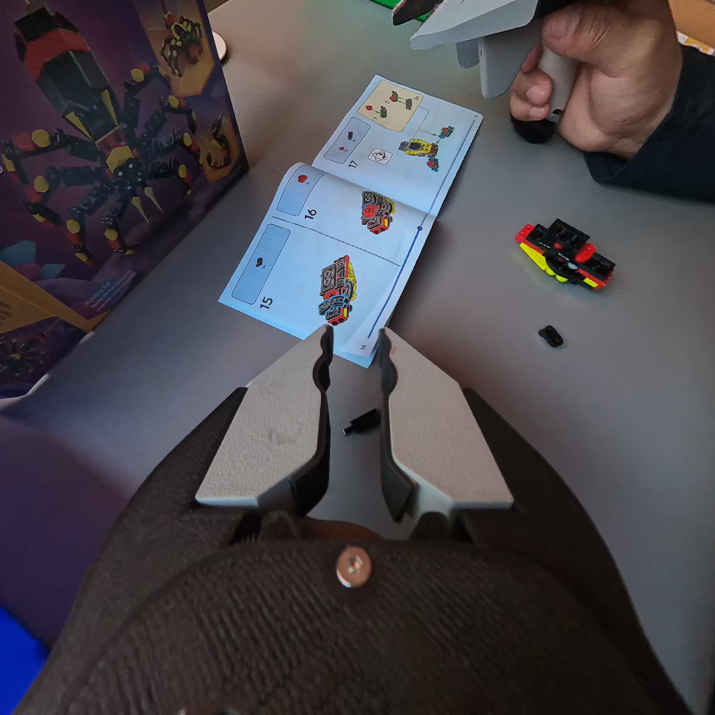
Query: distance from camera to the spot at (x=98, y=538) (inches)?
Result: 5.6 in
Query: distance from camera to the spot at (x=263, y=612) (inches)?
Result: 1.8 in
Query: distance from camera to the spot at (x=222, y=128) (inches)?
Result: 7.3 in
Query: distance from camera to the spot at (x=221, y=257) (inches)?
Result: 7.8 in
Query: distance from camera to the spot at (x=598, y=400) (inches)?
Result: 7.3 in
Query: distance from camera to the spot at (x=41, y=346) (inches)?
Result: 6.0 in
